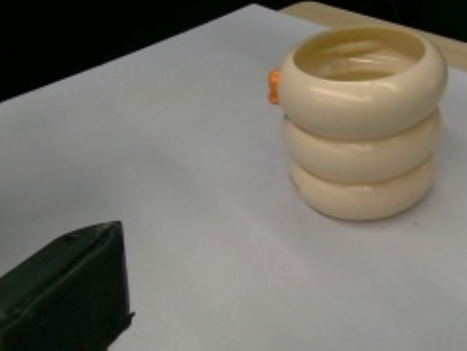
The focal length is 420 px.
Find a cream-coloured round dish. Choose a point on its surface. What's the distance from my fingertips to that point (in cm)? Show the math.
Where the fingertips would meet: pixel (323, 228), depth ≈ 11.2 cm
Cream-coloured round dish: pixel (338, 84), depth ≈ 22.4 cm
Forward = object depth − fingertip depth = 22.4 − 11.2 = 11.2 cm
Right of the fingertips ≈ 1.7 cm
Down from the fingertips ≈ -7.0 cm
Straight-line distance = √(forward² + right² + down²) = √(11.2² + 1.7² + (-7.0)²) = 13.3 cm
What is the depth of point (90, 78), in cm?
51.6
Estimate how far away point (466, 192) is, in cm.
29.1
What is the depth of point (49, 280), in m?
0.064
